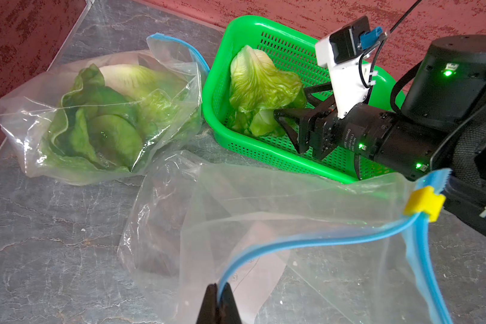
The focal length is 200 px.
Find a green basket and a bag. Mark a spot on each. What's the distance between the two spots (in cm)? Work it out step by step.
Green basket: at (289, 47), depth ~ 40.7 cm
Bag: at (105, 111), depth ~ 20.9 cm
Difference in the image plane ~ 31.9 cm
Depth difference = 40.7 - 20.9 = 19.8 cm
Total distance = sqrt(difference in the image plane**2 + depth difference**2) = sqrt(31.9**2 + 19.8**2) = 37.5 cm
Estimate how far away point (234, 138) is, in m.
0.296
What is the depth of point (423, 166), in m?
0.206
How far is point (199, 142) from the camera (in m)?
0.393
